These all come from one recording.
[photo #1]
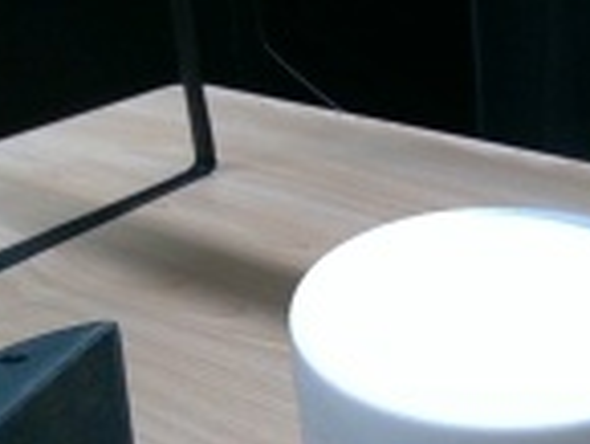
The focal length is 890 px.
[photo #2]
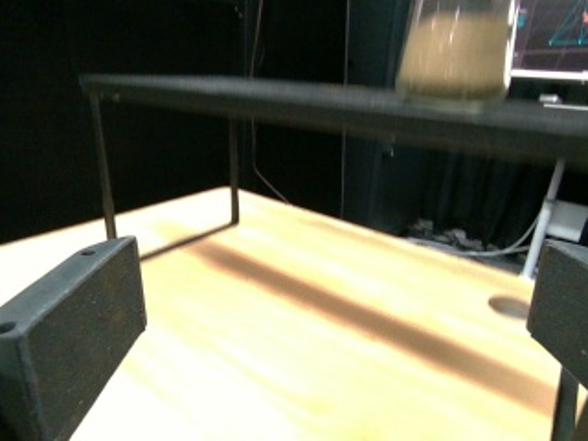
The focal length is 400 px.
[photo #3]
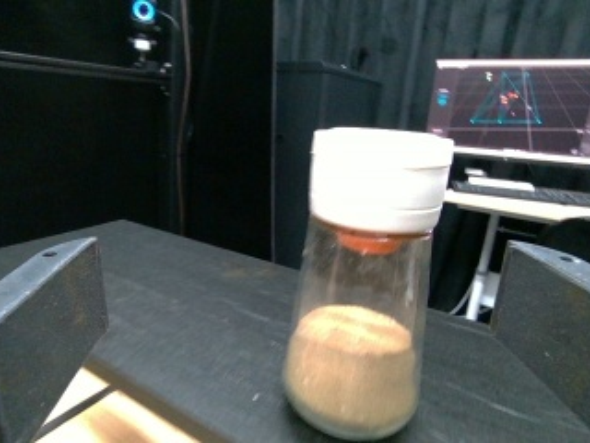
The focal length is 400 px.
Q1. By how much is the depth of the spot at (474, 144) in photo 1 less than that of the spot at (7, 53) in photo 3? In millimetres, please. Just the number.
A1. 471

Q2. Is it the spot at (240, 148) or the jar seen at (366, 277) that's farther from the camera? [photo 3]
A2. spot at (240, 148)

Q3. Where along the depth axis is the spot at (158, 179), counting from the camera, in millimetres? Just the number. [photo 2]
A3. 1369

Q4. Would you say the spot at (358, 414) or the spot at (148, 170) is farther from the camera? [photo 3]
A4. spot at (148, 170)

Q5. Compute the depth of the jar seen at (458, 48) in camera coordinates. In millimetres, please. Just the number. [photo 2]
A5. 209

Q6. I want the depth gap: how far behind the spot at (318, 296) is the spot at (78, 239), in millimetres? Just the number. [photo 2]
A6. 86

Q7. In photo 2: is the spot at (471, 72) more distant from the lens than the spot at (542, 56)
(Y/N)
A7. N

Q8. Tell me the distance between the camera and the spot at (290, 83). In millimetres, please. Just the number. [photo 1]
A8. 1542

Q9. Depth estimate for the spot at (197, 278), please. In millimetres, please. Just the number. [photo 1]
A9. 370

